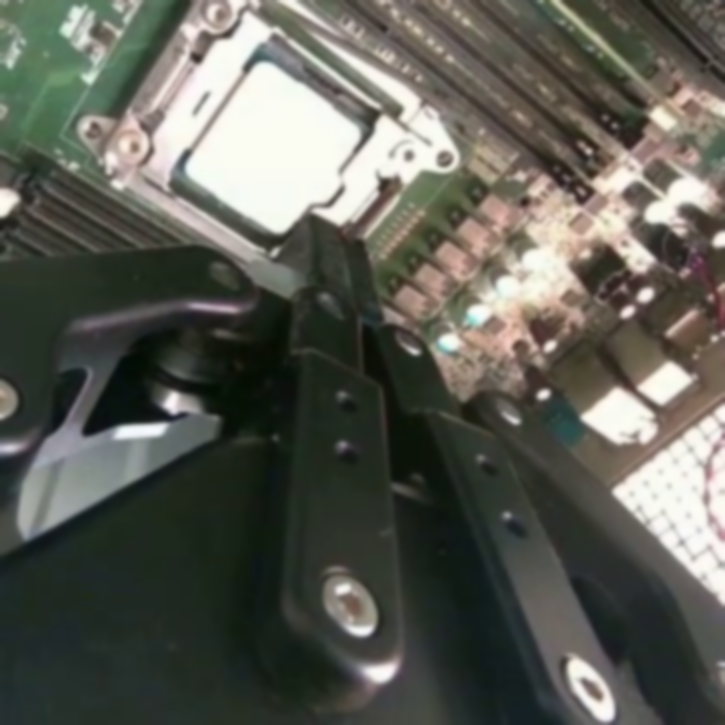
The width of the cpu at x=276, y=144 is 44 millimeters.
